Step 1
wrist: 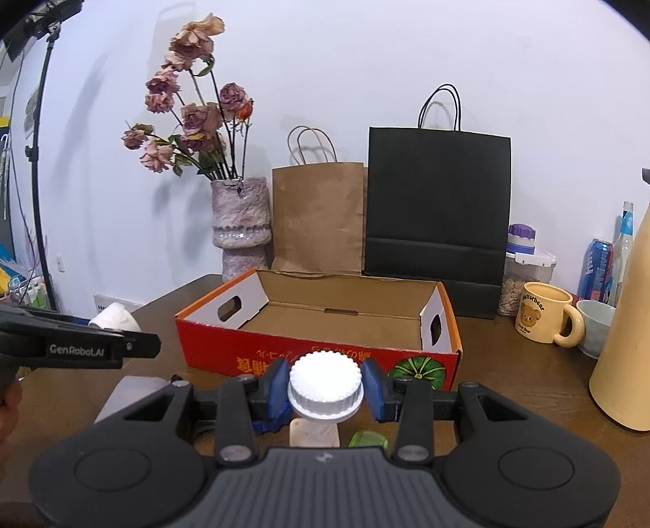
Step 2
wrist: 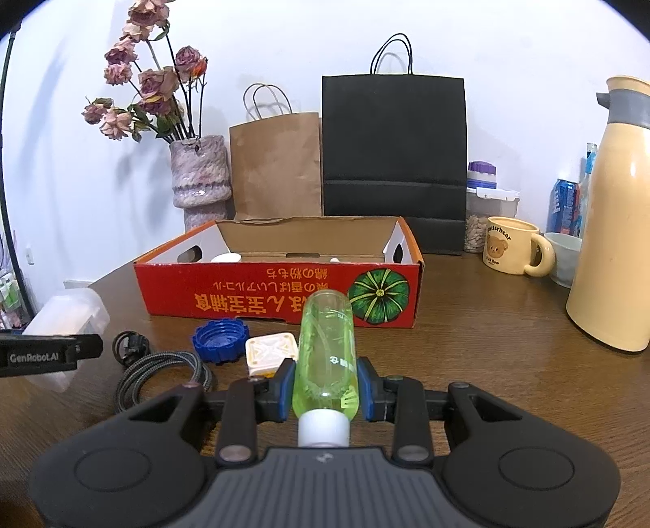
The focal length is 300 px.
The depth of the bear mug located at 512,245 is 408 mm.
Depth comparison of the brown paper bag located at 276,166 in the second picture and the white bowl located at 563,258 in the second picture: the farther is the brown paper bag.
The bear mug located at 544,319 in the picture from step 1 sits 390 mm from the camera.
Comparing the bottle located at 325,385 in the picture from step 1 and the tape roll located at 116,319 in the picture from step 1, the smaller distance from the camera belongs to the bottle.
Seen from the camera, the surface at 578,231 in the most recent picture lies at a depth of 487 mm.
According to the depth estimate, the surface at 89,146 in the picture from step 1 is 827 mm from the camera.
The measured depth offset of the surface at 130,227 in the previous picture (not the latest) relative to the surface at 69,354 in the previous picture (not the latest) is 764 mm.
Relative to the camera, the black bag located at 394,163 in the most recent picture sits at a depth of 476 mm.
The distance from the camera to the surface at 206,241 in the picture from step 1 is 784 mm.
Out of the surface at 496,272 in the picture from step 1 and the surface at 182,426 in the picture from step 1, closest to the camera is the surface at 182,426 in the picture from step 1.
